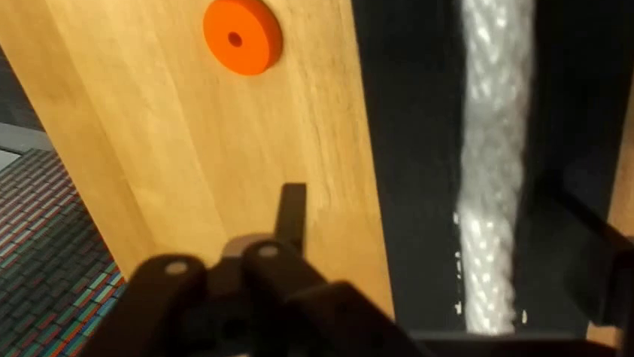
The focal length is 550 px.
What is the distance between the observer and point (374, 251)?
310 mm

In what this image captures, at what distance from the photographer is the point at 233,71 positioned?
260mm

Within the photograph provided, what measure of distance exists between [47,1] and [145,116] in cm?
8.3

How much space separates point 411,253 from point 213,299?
10.9cm

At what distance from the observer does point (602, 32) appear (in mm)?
134

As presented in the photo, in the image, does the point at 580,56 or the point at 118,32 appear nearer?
the point at 580,56

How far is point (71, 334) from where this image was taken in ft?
3.76

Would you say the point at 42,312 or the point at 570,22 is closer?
the point at 570,22

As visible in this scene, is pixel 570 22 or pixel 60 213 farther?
pixel 60 213

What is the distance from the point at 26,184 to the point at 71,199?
300mm

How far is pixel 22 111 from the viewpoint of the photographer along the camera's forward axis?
7.641 ft

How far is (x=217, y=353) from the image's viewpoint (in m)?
0.12

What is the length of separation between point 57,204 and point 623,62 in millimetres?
1698

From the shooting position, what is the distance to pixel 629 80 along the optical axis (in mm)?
140

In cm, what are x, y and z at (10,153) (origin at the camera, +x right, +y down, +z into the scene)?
(-136.6, -11.4, 247.6)

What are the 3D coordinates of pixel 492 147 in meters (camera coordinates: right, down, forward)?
(0.050, -0.009, 0.156)

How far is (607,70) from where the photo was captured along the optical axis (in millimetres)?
139

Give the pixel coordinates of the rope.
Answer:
(499, 30)
